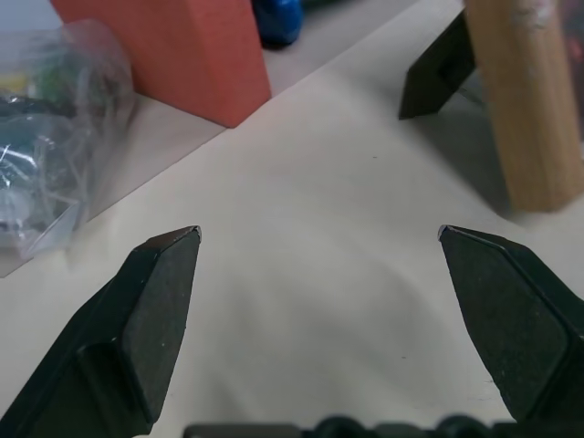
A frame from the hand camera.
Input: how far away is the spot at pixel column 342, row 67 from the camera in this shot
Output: I'd say 301 mm.
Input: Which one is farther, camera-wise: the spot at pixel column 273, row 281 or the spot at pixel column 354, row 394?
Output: The spot at pixel column 273, row 281 lies farther out.
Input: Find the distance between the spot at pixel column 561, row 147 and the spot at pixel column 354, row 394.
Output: It's about 126 mm.
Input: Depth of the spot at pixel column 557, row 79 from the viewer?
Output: It's roughly 131 mm from the lens.
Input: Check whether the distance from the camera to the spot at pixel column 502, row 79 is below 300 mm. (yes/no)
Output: yes
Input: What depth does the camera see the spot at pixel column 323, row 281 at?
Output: Approximately 171 mm.
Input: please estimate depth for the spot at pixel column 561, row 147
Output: Approximately 139 mm.
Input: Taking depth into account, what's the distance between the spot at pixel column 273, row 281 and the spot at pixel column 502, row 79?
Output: It's about 130 mm.
